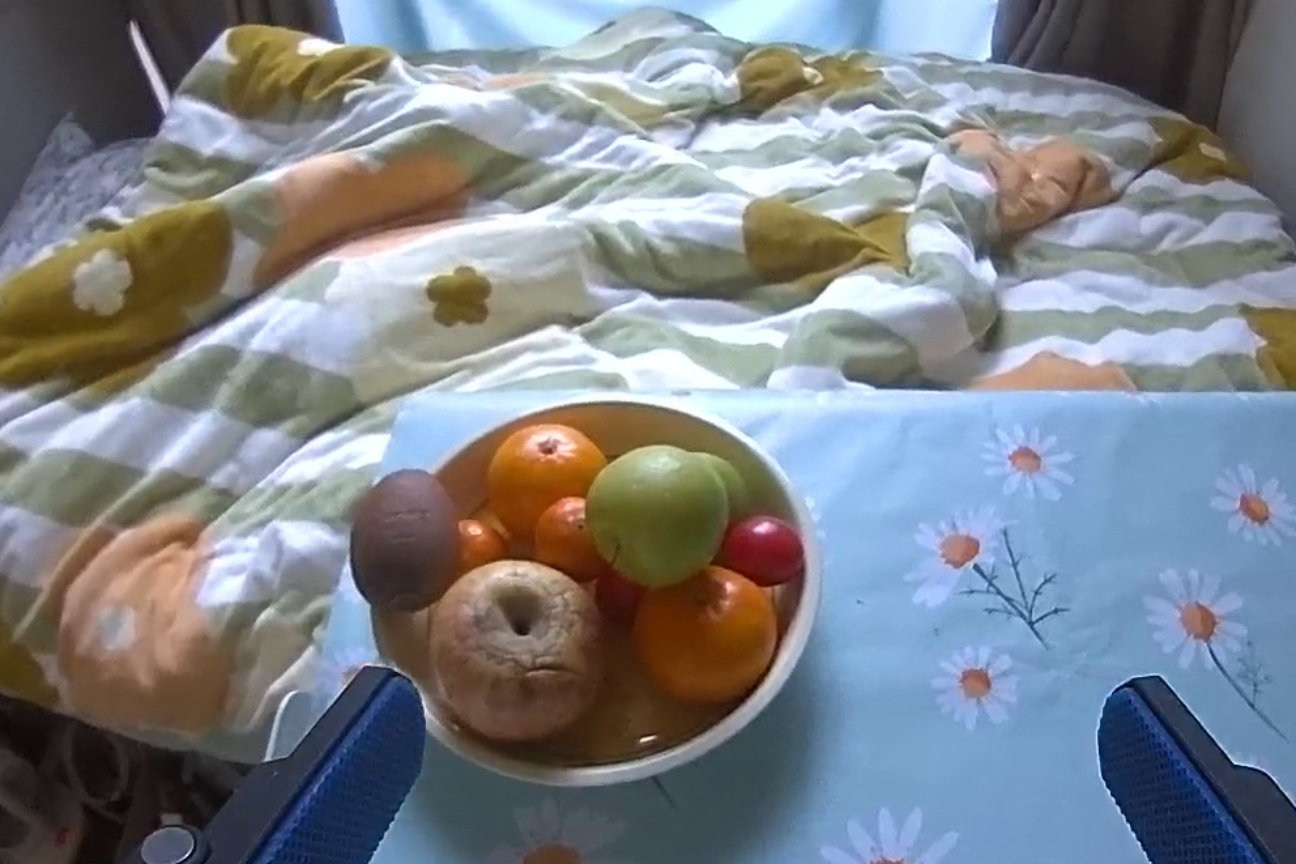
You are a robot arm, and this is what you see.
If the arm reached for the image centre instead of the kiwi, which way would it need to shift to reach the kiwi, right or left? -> Left.
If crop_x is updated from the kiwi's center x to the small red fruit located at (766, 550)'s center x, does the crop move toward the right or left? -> Right.
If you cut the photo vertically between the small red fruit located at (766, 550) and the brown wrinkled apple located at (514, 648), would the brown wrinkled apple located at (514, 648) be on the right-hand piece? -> No.
